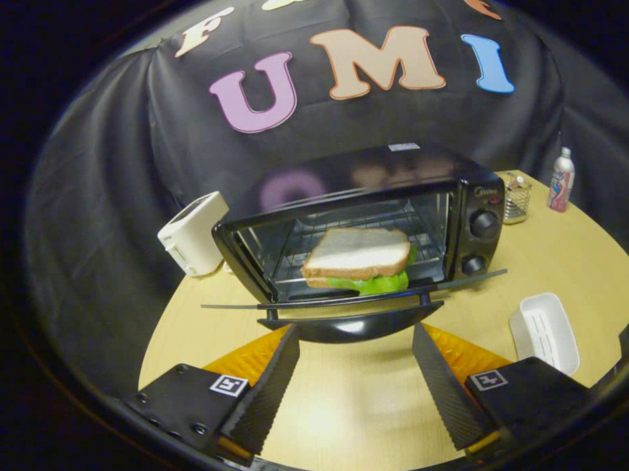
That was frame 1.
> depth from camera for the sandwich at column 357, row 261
Approx. 25.1 cm
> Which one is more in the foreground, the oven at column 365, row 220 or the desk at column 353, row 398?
The desk
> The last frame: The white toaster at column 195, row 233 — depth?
Approx. 50.1 cm
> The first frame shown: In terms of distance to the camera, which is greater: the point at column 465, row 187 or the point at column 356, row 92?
The point at column 356, row 92
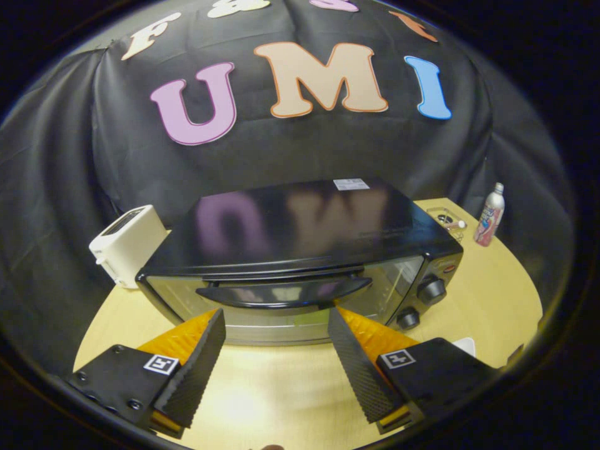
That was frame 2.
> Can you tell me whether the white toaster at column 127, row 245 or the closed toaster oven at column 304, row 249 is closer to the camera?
The closed toaster oven
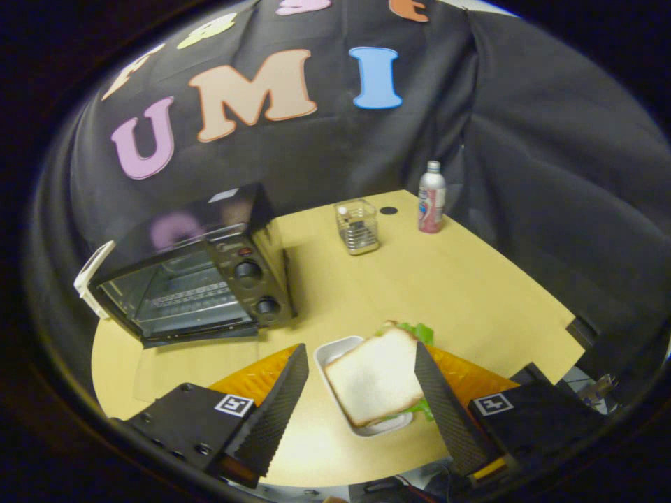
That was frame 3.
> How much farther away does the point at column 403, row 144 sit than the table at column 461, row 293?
Approx. 35.1 cm
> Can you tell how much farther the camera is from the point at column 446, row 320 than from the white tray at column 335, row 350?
Approx. 4.2 cm
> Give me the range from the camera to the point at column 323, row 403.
Approx. 23.2 cm
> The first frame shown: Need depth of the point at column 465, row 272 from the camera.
Approx. 24.2 cm
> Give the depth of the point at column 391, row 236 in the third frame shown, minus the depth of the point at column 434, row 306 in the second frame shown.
25.8 cm
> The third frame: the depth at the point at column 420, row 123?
Approx. 66.1 cm
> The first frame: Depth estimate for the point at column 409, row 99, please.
Approx. 51.7 cm
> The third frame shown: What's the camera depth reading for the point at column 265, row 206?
Approx. 39.0 cm
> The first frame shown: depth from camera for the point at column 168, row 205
Approx. 80.8 cm
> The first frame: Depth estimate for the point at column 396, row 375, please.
Approx. 20.3 cm
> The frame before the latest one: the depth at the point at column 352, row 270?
Approx. 15.5 cm
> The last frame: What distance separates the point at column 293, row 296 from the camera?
Approx. 41.5 cm
